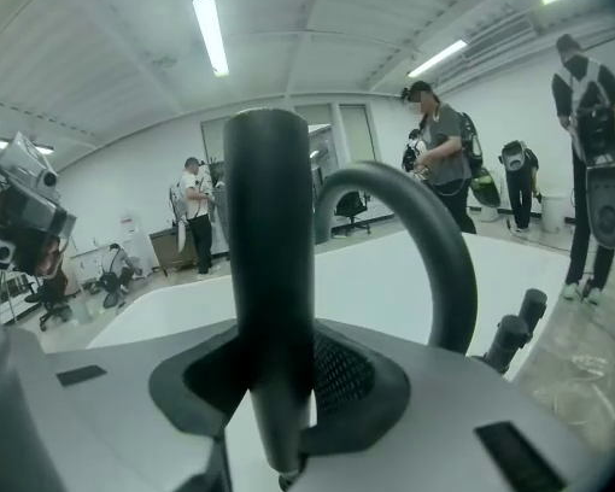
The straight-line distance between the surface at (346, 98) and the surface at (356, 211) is 7.5 ft.
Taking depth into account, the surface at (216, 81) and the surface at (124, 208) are 8.6 ft apart.
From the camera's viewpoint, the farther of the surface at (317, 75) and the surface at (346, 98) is the surface at (346, 98).
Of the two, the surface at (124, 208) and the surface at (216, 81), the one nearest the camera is the surface at (216, 81).
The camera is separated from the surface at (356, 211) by 9.7 ft.
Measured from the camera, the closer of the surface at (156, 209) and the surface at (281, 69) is the surface at (281, 69).
